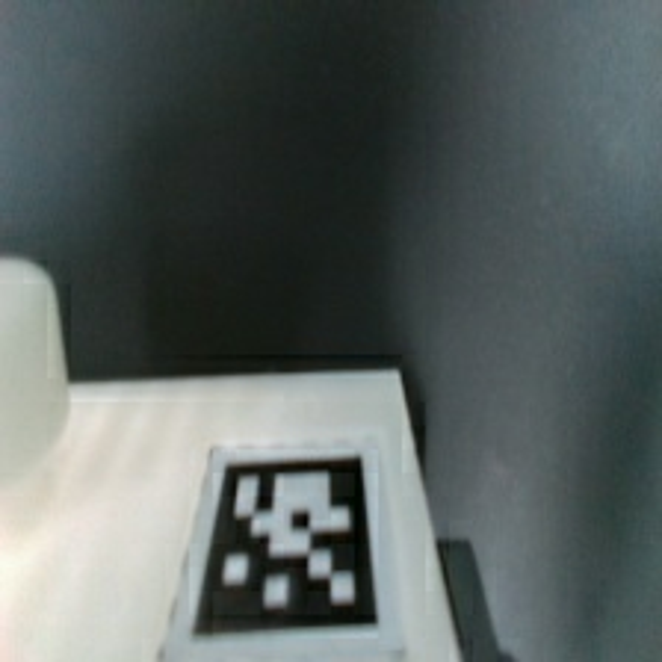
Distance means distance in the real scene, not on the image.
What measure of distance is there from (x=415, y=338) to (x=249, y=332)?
0.030 m

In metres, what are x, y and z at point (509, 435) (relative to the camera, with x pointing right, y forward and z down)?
(0.033, 0.088, 0.012)

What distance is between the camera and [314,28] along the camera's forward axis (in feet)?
0.239

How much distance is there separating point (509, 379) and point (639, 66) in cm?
3.5

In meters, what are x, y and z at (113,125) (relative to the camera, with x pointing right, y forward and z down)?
(-0.036, 0.075, -0.018)

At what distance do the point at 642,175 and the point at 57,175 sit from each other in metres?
0.097

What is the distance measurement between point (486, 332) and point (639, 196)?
0.093 feet

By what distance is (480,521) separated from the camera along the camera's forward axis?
0.091 m

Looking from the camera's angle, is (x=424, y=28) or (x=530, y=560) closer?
(x=424, y=28)

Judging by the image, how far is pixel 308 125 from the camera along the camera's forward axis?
76mm

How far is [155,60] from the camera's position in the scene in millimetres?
73

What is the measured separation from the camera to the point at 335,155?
0.077m

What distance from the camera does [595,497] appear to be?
0.091 meters

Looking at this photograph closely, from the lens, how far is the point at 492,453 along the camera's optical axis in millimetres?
89

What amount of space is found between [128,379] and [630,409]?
0.092m

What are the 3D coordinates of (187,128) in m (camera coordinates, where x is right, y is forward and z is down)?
(-0.024, 0.075, -0.018)

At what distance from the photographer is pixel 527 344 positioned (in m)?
0.084

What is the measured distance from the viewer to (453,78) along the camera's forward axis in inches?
2.96
